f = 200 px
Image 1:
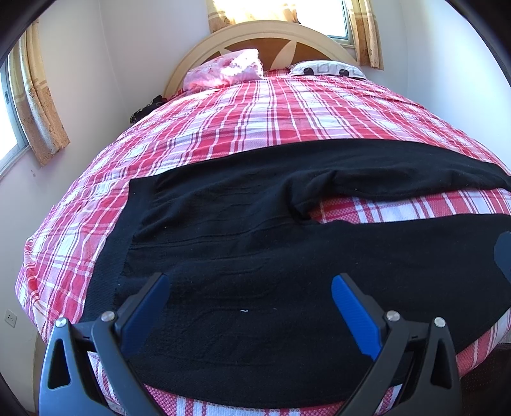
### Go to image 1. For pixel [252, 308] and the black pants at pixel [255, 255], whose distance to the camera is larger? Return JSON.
{"answer": "black pants at pixel [255, 255]"}

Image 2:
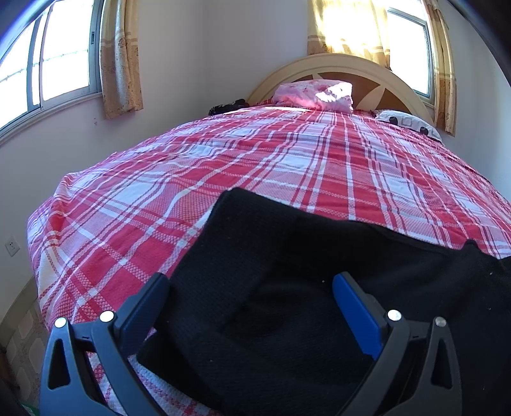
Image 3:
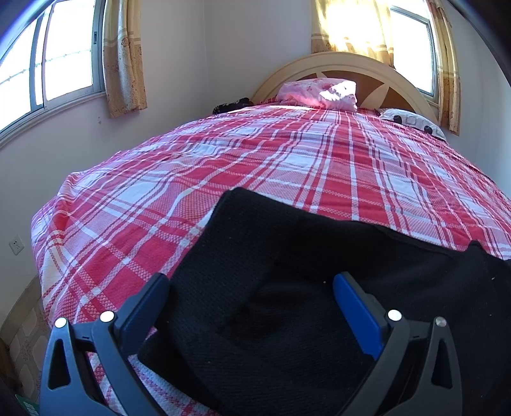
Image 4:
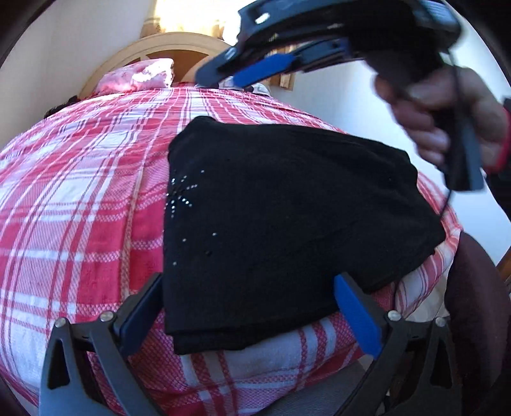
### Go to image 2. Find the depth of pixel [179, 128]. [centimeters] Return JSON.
{"answer_cm": 63.8}

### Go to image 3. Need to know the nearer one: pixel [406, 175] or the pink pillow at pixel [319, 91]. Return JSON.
{"answer": "pixel [406, 175]"}

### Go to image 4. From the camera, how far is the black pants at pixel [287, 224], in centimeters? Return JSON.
{"answer_cm": 11.3}

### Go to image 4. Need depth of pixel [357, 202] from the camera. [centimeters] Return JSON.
{"answer_cm": 13.8}

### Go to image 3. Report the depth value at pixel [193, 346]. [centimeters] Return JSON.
{"answer_cm": 7.1}

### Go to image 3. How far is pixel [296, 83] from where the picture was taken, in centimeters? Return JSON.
{"answer_cm": 114.0}

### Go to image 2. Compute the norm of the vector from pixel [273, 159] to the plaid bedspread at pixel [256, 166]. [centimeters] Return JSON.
{"answer_cm": 4.2}

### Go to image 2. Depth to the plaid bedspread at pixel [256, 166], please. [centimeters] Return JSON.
{"answer_cm": 26.4}

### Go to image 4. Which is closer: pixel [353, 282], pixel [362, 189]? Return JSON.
{"answer": "pixel [353, 282]"}

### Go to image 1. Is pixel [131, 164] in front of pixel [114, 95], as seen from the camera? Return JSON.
{"answer": true}

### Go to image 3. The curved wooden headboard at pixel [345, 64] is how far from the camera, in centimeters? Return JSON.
{"answer_cm": 114.3}

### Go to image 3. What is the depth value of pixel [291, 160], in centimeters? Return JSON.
{"answer_cm": 27.9}

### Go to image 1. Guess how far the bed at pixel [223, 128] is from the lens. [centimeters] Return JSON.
{"answer_cm": 41.2}

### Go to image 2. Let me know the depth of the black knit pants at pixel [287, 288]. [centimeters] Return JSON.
{"answer_cm": 9.2}

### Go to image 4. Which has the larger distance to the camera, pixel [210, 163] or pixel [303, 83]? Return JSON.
{"answer": "pixel [303, 83]"}

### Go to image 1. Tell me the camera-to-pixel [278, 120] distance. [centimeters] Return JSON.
{"answer_cm": 41.6}

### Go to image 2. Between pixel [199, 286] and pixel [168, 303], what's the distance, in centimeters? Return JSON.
{"answer_cm": 2.0}

